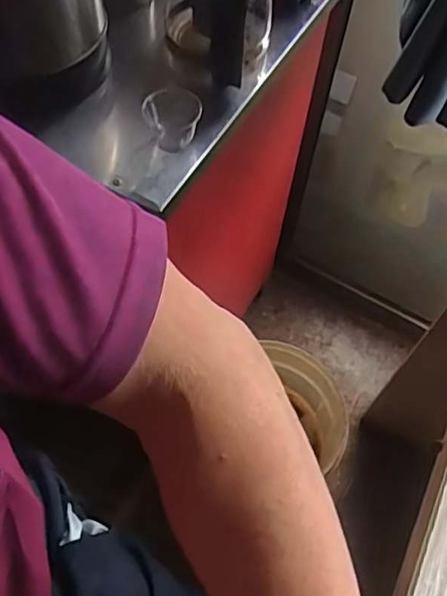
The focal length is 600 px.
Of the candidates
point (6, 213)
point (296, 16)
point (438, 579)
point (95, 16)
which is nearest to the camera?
point (6, 213)

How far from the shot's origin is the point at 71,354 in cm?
25.4

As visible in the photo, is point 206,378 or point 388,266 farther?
point 388,266

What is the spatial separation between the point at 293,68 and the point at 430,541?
823 mm

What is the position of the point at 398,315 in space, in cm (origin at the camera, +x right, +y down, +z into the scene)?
(35.9, 3.7, 123.4)

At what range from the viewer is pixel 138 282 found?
10.42 inches

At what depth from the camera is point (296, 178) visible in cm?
116.1

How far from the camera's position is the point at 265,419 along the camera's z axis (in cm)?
28.5

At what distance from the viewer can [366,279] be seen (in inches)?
51.49

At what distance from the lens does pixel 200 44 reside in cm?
61.7

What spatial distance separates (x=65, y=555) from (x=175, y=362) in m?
0.257

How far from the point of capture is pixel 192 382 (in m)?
0.276

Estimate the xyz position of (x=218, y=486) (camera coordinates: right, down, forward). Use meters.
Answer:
(-0.002, 0.089, 0.276)

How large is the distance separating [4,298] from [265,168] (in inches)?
39.64

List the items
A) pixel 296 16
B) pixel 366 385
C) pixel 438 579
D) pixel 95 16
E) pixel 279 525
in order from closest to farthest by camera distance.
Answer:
pixel 279 525 < pixel 438 579 < pixel 95 16 < pixel 296 16 < pixel 366 385

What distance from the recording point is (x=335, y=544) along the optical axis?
285 millimetres

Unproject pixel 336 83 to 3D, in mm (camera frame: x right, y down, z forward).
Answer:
(214, -403, 1164)

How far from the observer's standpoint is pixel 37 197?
0.240 meters

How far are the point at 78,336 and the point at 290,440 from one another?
0.370 ft

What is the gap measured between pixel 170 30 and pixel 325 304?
0.791 meters

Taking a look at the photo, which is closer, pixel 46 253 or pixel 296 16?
pixel 46 253

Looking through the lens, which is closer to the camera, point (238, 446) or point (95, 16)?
point (238, 446)

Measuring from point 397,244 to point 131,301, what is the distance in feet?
3.659
